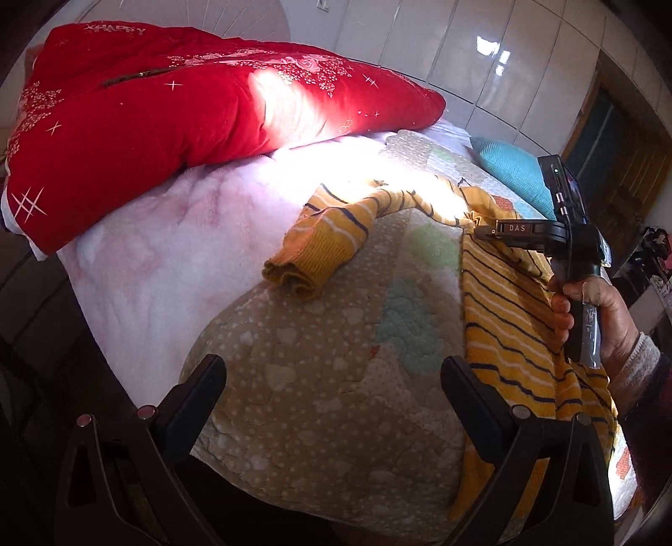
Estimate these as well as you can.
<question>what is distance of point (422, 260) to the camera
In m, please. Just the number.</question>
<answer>0.260</answer>
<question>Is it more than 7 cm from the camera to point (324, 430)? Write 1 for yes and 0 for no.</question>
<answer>1</answer>
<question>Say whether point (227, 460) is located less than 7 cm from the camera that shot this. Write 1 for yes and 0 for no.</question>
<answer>0</answer>
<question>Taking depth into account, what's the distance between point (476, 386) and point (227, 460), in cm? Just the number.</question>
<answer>15.2</answer>
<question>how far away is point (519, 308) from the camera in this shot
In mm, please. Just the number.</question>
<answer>248</answer>
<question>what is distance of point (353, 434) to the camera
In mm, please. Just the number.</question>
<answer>136</answer>
